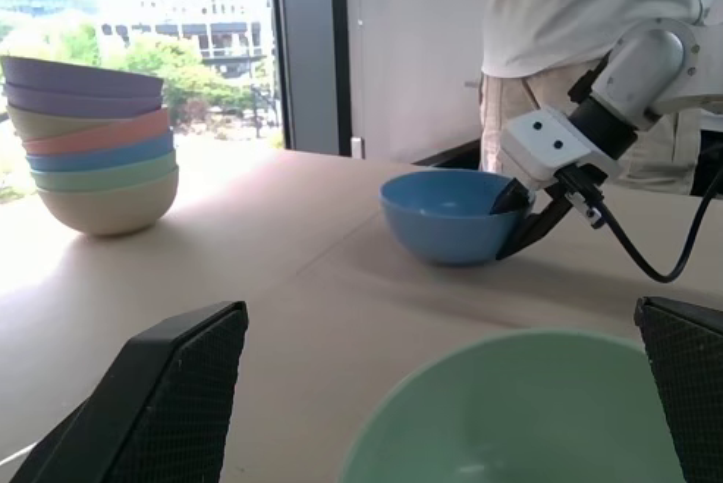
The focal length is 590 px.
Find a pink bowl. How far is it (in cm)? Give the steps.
Location: (144, 126)
Endpoints: (32, 154), (167, 121)
Apparent span = sqrt((167 - 32)^2 + (154 - 121)^2) = 139 px
True span: about 11.5 cm
Distance = focal length * true span / apparent span = 590 * 11.5 / 139 = 48.8 cm
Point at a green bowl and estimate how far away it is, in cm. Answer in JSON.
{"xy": [107, 178], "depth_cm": 50.4}
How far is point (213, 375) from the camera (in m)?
0.084
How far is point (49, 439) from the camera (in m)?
0.068
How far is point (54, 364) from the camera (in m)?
0.365
